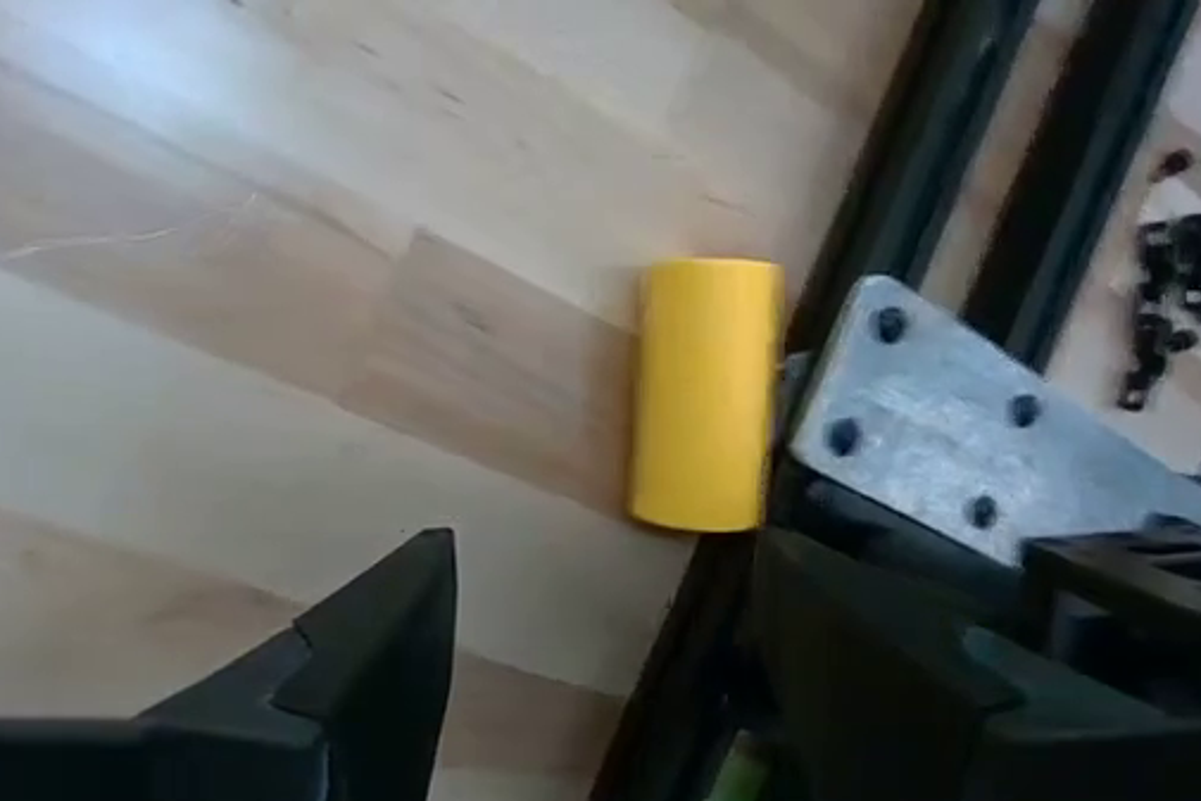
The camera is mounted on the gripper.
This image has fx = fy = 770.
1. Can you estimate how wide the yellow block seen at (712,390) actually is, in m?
0.032 m.
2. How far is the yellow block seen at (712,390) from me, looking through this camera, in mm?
173 mm.
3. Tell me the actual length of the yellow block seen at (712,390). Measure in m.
0.061 m.
